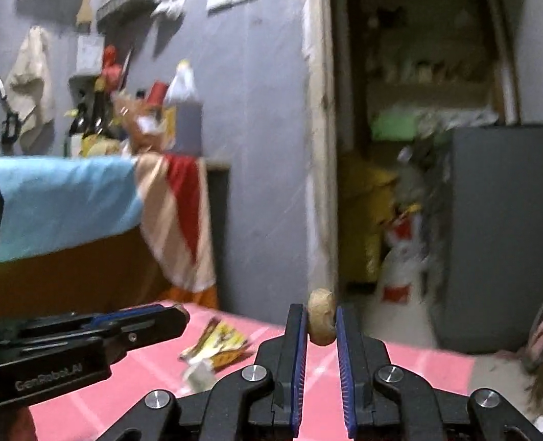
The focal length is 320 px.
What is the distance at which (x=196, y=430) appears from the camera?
64mm

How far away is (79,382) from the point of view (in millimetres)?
90

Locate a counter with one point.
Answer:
(39, 193)

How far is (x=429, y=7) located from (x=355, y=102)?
88.2 cm

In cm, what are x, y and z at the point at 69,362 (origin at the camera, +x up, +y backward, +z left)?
(-4.9, -8.9, 7.6)

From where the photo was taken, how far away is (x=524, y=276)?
2.664 feet

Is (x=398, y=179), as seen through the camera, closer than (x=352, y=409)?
No

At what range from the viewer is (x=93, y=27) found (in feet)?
2.660

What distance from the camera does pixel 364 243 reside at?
5.267ft

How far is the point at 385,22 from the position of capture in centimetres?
167.0

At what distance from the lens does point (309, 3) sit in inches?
25.85

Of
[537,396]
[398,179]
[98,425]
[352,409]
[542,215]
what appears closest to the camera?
[352,409]

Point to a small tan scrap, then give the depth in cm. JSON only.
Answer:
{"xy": [323, 316], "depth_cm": 11.8}

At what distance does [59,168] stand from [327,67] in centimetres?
61.3

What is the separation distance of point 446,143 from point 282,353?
109.8 cm

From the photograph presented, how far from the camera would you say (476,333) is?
0.913 m

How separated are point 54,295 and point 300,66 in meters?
0.687

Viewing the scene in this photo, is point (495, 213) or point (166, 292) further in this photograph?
point (495, 213)

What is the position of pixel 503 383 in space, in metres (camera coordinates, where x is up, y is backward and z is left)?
(-0.557, -0.742, -0.767)
